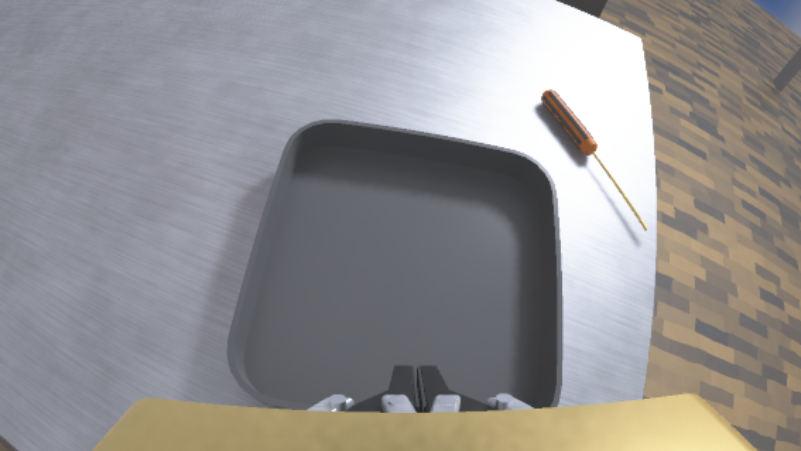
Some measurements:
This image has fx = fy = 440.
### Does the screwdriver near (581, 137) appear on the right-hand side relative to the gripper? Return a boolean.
True

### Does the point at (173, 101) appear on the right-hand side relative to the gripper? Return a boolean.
False

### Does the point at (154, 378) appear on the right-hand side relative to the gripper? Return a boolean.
False

